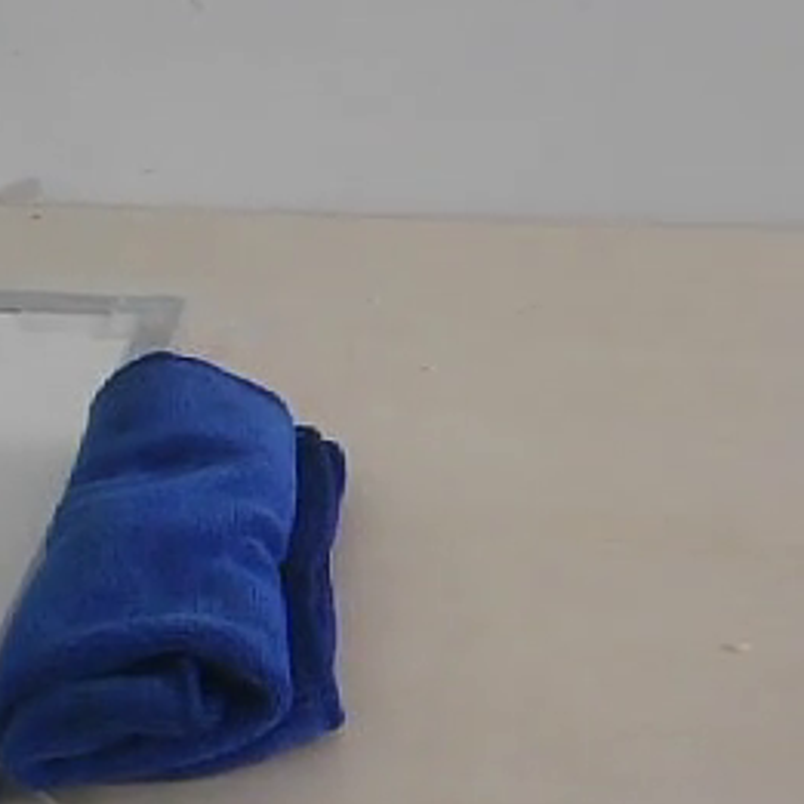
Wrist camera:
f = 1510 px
Operator: how wide would u say the blue cloth at pixel [167, 651] is
Use centimeters. Answer in JSON.
Robot: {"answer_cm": 7.8}
